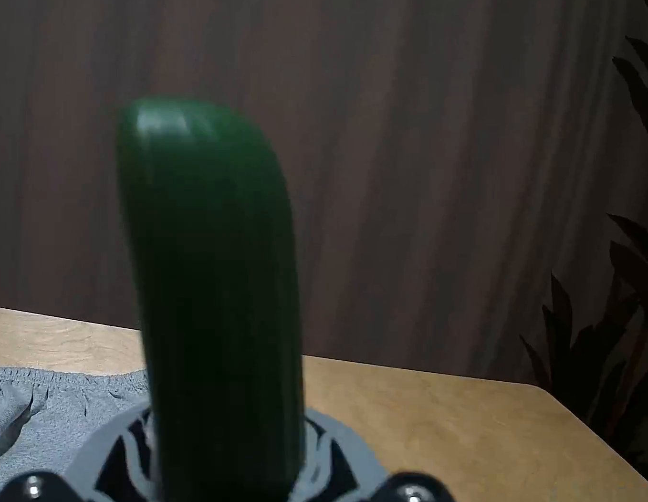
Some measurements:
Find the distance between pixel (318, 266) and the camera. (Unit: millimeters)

1156 mm

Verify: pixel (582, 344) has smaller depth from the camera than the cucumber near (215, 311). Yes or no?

no

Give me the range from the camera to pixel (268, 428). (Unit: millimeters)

79 mm

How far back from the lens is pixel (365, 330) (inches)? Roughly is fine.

48 in

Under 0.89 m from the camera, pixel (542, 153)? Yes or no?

no

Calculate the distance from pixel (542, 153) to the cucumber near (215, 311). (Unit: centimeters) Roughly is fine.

126 cm

